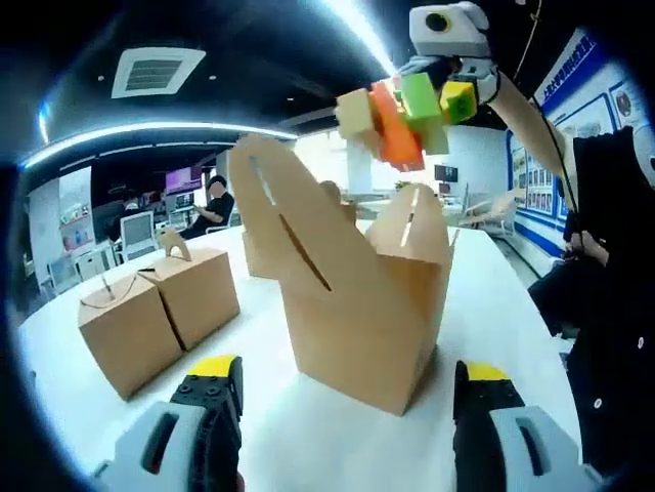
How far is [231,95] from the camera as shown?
227.5 centimetres

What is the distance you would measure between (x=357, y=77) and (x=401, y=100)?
354.7cm

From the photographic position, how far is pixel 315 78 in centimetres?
233.2

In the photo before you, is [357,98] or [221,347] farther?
[221,347]

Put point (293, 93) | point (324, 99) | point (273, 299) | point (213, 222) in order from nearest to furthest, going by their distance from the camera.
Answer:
1. point (273, 299)
2. point (213, 222)
3. point (293, 93)
4. point (324, 99)

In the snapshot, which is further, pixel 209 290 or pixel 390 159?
pixel 209 290

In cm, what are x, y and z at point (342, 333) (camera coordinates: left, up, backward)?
(0.1, -4.0, -11.8)

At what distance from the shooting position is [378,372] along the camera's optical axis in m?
0.114

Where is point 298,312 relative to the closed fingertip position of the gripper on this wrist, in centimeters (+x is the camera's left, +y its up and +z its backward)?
(2.7, 1.9, -1.0)

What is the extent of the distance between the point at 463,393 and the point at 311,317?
3.75 inches

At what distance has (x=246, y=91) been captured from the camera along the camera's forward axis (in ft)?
7.526

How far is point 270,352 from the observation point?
189mm

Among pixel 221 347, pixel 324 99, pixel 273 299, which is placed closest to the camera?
pixel 221 347

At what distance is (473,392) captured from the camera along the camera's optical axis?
6.6 cm

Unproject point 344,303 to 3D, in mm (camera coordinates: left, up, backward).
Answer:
(0, -20, -104)

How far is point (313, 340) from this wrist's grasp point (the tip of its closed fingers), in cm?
2.1

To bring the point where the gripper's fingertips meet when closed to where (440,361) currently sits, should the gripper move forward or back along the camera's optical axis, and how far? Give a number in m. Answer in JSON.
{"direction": "forward", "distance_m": 0.043}

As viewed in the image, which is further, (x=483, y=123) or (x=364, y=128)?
(x=483, y=123)

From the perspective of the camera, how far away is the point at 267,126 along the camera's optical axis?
155.60 inches

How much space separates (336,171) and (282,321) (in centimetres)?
510.0

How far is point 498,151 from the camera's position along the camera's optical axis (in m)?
3.051

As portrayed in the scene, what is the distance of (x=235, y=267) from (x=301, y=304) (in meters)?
0.362

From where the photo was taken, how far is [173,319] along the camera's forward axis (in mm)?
158

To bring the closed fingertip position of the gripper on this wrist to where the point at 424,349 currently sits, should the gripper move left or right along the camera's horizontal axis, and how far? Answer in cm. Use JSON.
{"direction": "right", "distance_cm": 4.8}

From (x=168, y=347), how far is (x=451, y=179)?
454.9cm

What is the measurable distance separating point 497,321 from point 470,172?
14.731 ft

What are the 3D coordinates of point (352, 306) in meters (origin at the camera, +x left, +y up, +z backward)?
(-0.004, -0.021, -0.103)
